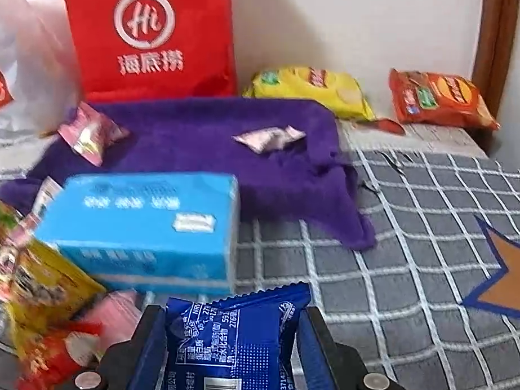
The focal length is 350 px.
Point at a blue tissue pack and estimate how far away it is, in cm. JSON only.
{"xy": [146, 233], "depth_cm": 23.2}
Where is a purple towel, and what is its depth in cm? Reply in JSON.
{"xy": [203, 137], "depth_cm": 43.2}
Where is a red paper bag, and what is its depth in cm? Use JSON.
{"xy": [149, 18], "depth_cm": 39.4}
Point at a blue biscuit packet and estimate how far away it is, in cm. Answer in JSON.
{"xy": [233, 379], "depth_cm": 9.8}
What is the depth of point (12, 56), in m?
0.380
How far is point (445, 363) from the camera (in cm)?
19.0
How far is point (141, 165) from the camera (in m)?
0.393
